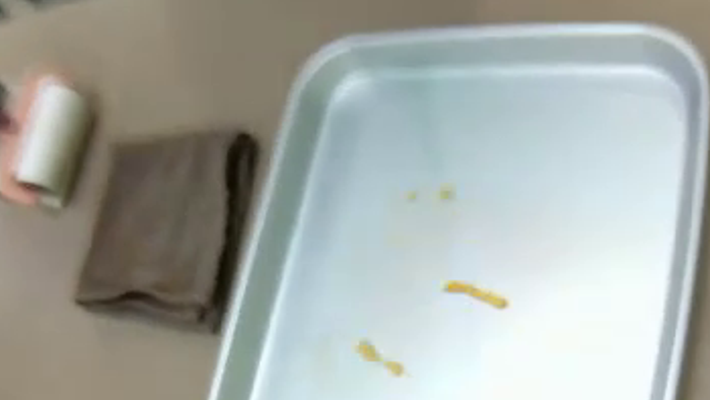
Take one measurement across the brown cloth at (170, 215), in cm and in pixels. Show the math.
Physical size ≈ 16.1 cm
Edge pixels: (147, 316), (189, 134)
Size in the image = √((189 - 147)² + (316 - 134)²) = 187 px
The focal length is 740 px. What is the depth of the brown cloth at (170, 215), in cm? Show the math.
Depth = focal length · physical size / size in the image = 740 · 16.1 / 187 = 63.7 cm
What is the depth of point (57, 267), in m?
0.70
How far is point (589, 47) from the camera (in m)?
0.43
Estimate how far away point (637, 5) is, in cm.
43.5
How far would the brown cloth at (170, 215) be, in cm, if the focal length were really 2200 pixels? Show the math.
Depth = focal length · physical size / size in the image = 2200 · 16.1 / 187 = 189.4 cm
